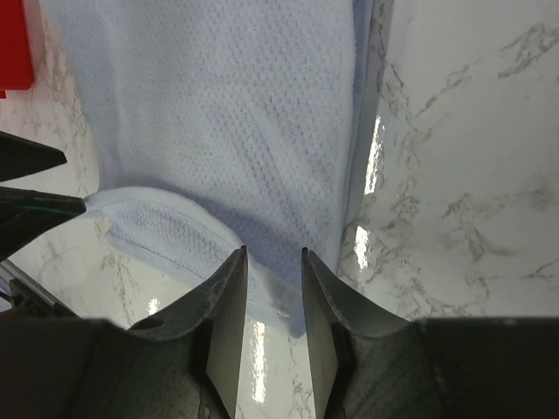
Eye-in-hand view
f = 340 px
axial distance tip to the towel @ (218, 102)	0.092m
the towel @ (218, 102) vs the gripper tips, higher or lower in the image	higher
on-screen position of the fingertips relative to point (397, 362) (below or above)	above
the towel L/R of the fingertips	left
